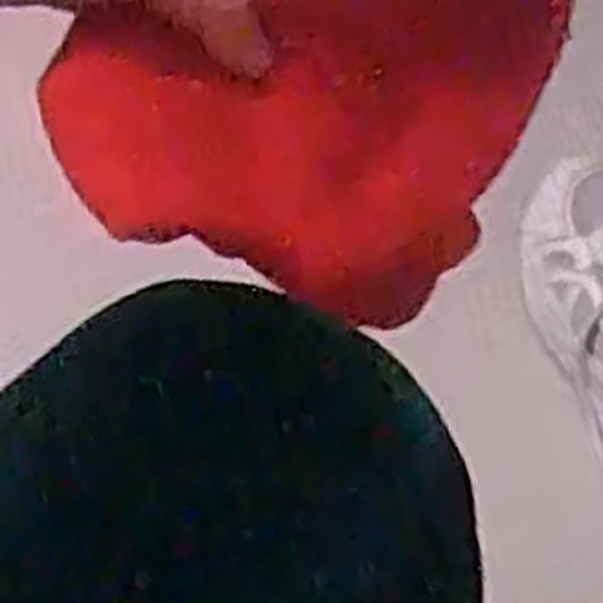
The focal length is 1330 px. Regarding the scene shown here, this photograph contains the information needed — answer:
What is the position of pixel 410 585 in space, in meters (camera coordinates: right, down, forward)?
(0.029, 0.075, 0.359)

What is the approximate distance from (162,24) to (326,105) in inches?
2.28

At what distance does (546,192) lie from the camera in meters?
0.885

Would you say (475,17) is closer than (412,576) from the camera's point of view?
No

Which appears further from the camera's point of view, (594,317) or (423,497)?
(594,317)

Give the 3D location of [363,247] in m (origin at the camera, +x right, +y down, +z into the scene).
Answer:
(0.020, -0.018, 0.443)

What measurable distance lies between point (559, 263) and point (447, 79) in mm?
446

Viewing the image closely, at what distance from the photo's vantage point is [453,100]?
411mm

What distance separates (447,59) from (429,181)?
0.137 feet

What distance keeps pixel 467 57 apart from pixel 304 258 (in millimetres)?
87

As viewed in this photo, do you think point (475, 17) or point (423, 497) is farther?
point (475, 17)

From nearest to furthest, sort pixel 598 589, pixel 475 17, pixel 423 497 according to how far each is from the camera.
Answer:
pixel 423 497, pixel 475 17, pixel 598 589

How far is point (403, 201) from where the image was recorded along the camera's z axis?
0.432 meters

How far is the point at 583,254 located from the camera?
2.713 ft

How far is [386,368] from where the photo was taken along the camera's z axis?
35.0 cm

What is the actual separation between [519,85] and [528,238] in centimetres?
46.8

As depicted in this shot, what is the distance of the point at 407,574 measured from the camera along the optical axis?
359mm

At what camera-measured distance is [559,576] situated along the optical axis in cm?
75.8

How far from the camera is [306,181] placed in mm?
425

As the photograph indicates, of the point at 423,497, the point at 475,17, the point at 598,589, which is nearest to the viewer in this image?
the point at 423,497

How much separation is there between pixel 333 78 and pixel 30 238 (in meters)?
0.219

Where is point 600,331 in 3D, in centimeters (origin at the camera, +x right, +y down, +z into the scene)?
(17.7, 1.8, 79.9)

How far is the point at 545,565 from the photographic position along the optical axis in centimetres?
75.5
